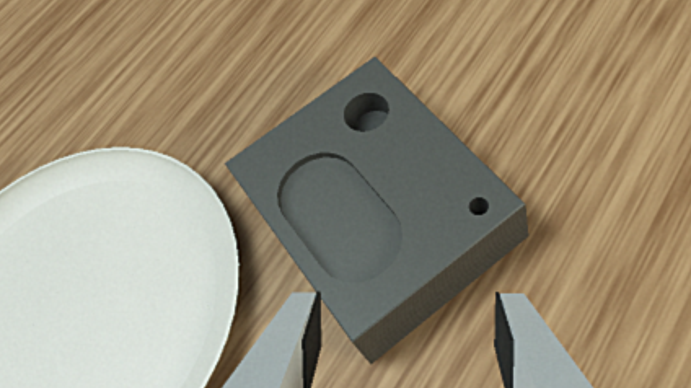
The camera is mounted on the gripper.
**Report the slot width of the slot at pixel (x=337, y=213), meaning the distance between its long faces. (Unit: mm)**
30

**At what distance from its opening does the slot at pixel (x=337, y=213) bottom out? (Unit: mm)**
4

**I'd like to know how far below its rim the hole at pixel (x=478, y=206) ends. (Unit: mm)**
12

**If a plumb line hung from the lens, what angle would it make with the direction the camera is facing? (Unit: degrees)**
31

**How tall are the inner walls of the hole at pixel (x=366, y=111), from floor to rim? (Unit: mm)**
13

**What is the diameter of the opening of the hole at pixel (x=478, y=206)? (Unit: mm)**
7

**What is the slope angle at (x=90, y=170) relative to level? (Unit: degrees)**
30

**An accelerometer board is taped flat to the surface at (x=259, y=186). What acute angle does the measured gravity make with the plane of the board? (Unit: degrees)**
90

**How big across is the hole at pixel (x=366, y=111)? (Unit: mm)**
18

